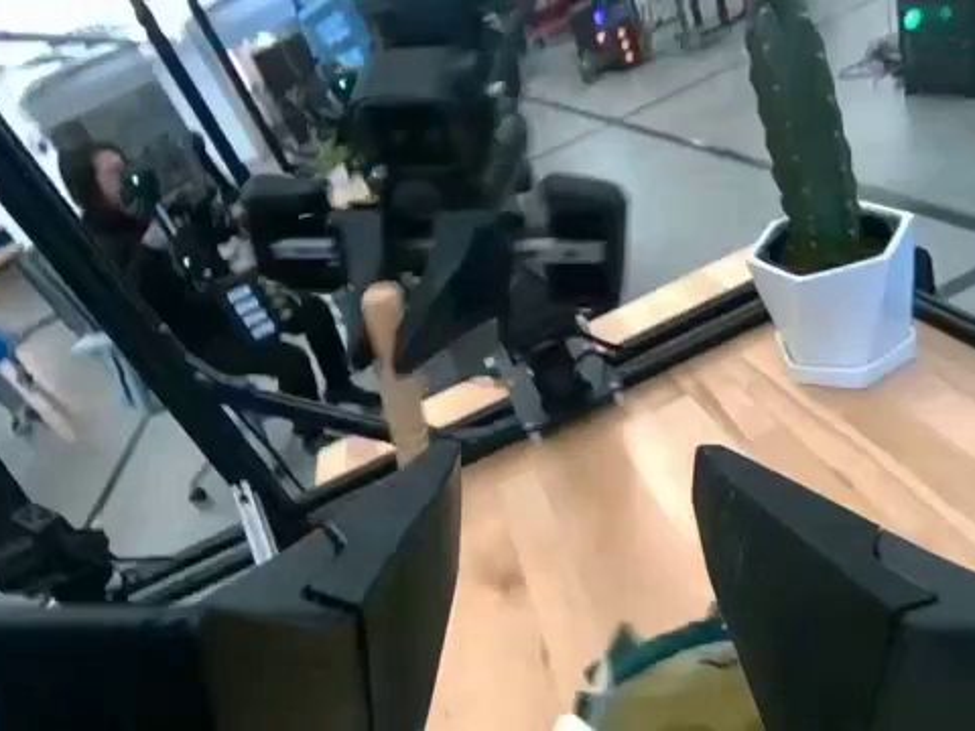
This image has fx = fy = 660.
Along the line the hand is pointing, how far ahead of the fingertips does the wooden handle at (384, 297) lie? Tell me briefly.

Roughly 16.6 cm ahead of the tips.

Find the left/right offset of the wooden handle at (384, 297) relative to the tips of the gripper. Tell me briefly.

6.7 cm to the left, roughly.

